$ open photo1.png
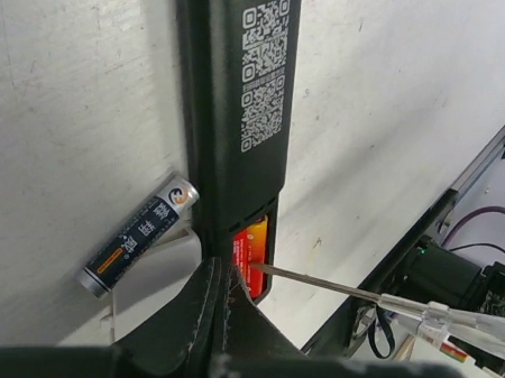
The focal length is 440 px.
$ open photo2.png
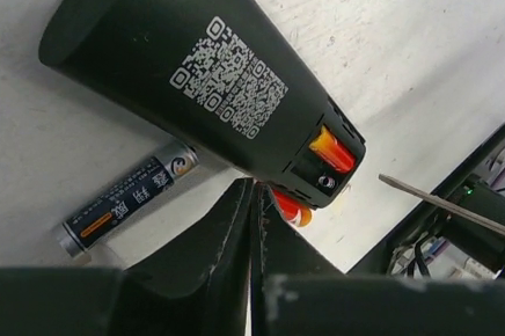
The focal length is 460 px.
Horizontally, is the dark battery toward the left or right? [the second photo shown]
Left
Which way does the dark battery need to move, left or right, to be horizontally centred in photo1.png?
Right
